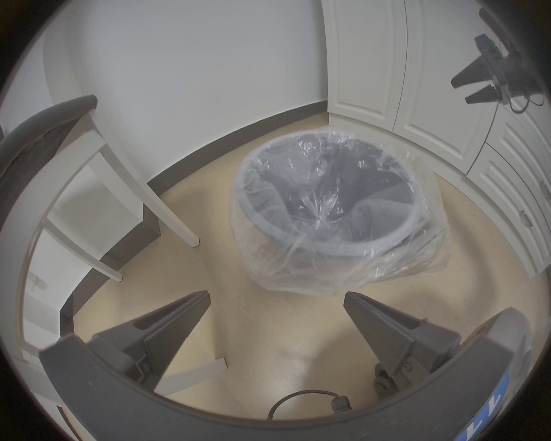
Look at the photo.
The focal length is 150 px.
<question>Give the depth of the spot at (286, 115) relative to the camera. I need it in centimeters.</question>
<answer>81.8 centimeters</answer>
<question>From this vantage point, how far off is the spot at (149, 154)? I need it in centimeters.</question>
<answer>49.5 centimeters</answer>
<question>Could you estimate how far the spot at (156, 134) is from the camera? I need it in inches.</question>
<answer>18.4 inches</answer>
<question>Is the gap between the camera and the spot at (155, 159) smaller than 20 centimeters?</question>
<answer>no</answer>
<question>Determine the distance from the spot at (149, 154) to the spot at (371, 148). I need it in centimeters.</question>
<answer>78.0 centimeters</answer>
